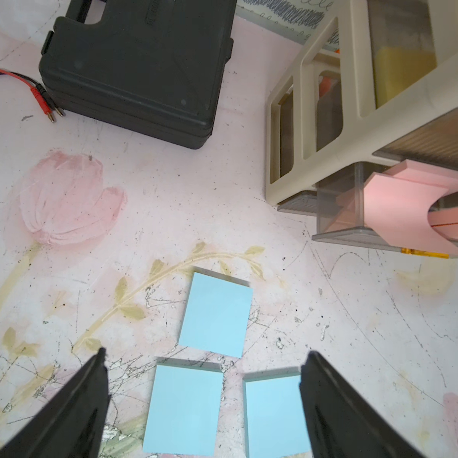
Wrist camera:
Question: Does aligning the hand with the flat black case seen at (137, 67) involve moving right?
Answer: no

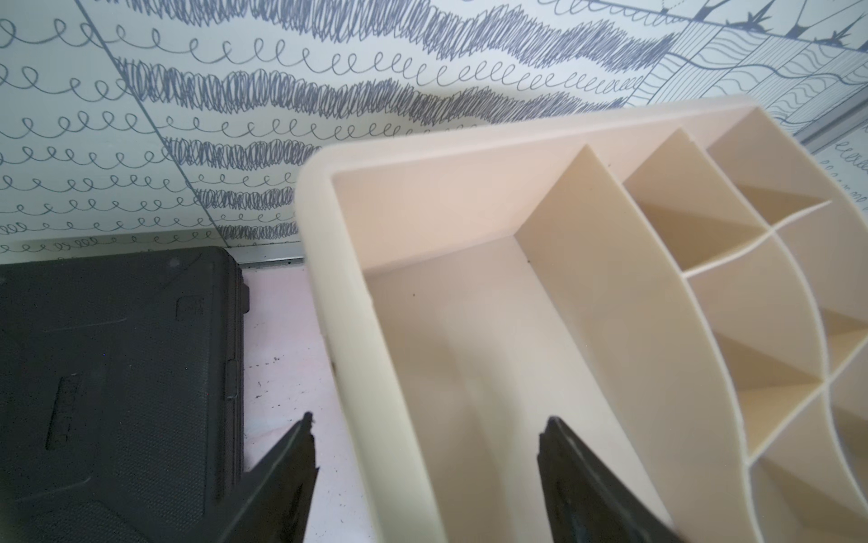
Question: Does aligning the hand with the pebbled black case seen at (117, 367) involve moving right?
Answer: no

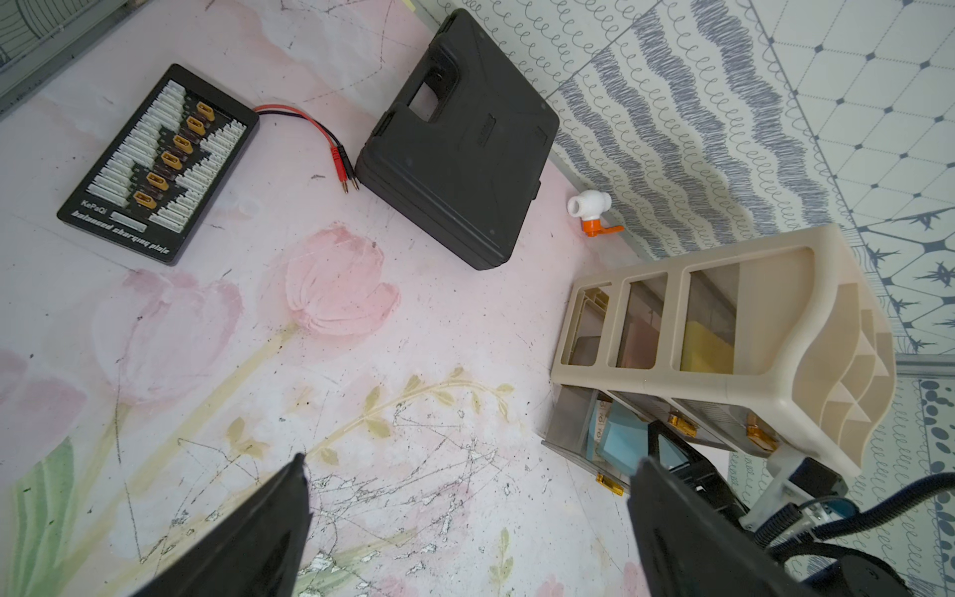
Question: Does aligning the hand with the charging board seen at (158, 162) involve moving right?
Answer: no

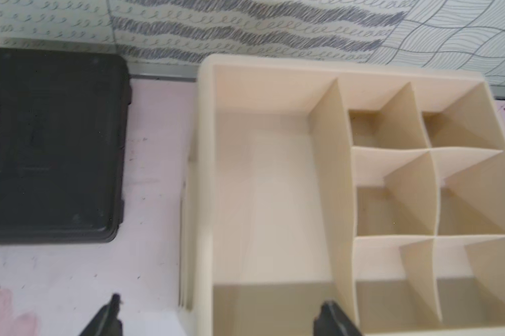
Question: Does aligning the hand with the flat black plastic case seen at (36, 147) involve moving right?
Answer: no

